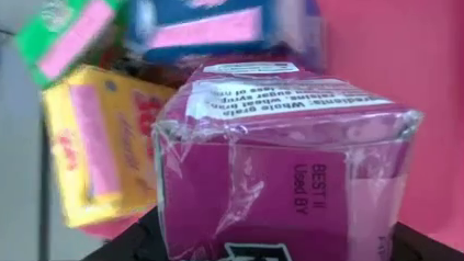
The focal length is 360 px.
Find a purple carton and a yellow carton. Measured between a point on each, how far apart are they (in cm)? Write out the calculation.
Purple carton: pixel (281, 145), depth ≈ 5.5 cm
Yellow carton: pixel (103, 105), depth ≈ 17.6 cm
Gap in the image plane ≈ 6.9 cm
Depth gap = 17.6 − 5.5 = 12.1 cm
Total distance = √(gap in the image plane² + depth gap²) = √(6.9² + 12.1²) = 13.9 cm
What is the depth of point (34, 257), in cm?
161.6
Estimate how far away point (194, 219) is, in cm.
5.9
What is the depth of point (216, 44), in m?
0.147
